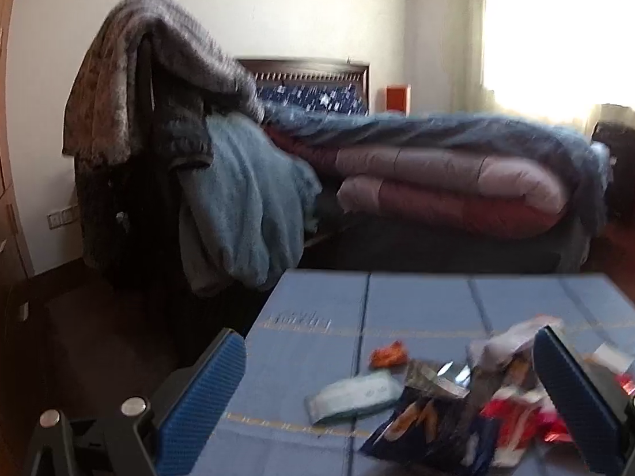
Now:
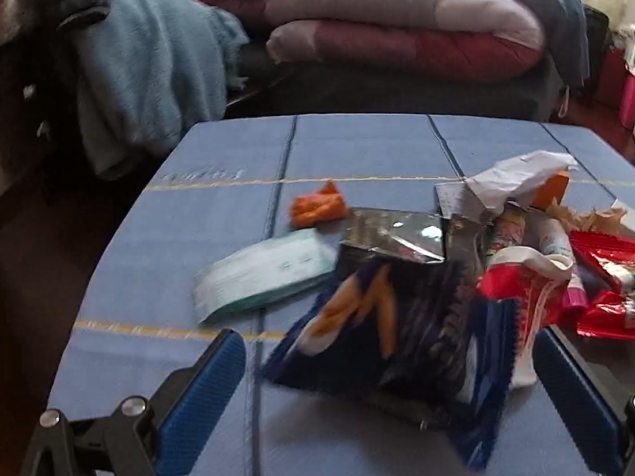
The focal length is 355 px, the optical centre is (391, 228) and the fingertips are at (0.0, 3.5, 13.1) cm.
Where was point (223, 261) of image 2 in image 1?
[329, 387]
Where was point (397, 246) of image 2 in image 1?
[438, 388]
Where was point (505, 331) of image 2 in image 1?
[493, 433]
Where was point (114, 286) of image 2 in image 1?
[244, 392]
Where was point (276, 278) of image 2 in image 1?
[364, 400]
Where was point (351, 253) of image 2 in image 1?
[412, 391]
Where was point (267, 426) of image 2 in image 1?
out of view
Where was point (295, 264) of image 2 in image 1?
[376, 392]
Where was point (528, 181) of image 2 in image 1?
[526, 343]
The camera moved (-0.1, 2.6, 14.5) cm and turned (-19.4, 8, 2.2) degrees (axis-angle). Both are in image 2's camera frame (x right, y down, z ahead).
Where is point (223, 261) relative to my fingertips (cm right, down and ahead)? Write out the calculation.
Match in image 1: (329, 387)
Lens distortion: too large to triangulate
Depth ≈ 20.5 cm
Right of the camera ≈ -10.6 cm
Down from the camera ≈ 2.1 cm
From the fingertips = (right, down, depth) - fingertips = (-10.6, 2.1, 20.5) - (0.0, 3.5, 13.1) = (-10.6, -1.4, 7.4) cm
Between the fingers? no
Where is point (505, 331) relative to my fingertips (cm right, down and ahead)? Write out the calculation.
Match in image 1: (493, 433)
Lens distortion: too large to triangulate
Depth ≈ 13.9 cm
Right of the camera ≈ 4.7 cm
Down from the camera ≈ 4.3 cm
From the fingertips = (right, down, depth) - fingertips = (4.7, 4.3, 13.9) - (0.0, 3.5, 13.1) = (4.7, 0.8, 0.8) cm
Between the fingers? maybe
